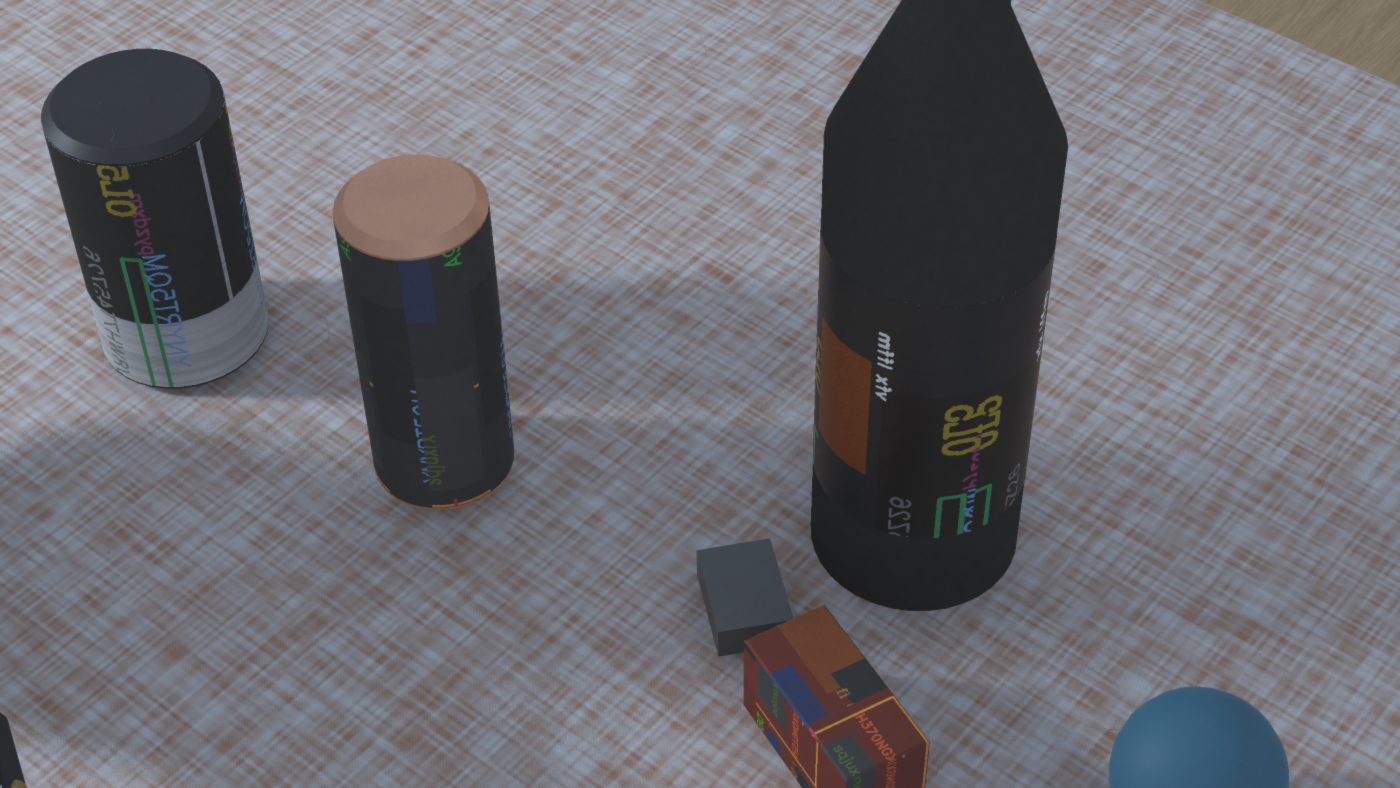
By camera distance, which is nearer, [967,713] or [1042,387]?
[967,713]

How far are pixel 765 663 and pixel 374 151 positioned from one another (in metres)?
0.353

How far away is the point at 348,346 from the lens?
0.931m

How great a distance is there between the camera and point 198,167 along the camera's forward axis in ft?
2.773

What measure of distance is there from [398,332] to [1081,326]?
290mm

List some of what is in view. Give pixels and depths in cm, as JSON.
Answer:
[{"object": "can", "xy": [426, 328], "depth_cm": 79.8}]

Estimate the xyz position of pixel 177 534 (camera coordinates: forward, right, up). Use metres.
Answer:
(0.863, -0.193, -0.052)

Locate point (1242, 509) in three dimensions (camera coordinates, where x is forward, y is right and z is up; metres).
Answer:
(0.865, 0.201, -0.043)

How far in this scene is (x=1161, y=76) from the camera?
3.431 feet

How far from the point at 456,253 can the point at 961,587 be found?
0.215 meters

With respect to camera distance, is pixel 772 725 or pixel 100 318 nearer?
pixel 772 725

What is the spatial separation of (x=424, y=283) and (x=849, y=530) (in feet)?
0.563

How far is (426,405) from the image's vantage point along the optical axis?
825 mm

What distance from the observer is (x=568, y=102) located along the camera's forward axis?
3.405 feet

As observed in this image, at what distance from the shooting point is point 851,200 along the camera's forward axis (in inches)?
28.13

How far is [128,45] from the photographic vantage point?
3.513ft

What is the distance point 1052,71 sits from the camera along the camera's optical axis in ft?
3.443

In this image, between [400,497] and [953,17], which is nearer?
[953,17]
